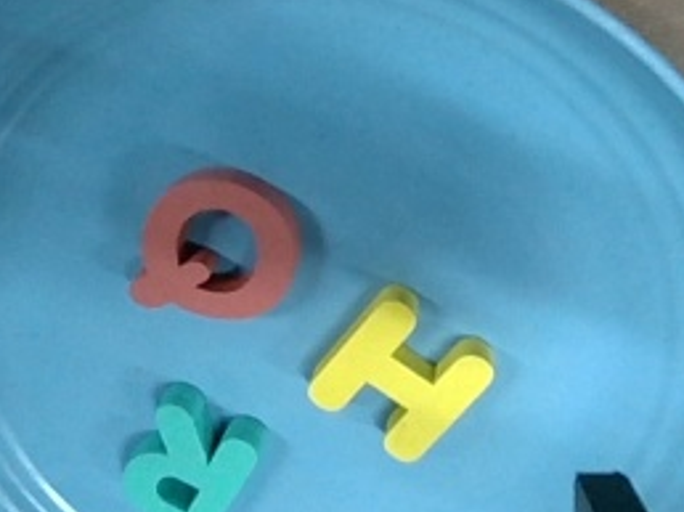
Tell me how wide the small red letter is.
approximately 1.2 inches

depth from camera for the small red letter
approximately 8.4 inches

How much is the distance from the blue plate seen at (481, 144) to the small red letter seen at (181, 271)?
approximately 2.6 inches

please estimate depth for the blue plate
approximately 8.0 inches

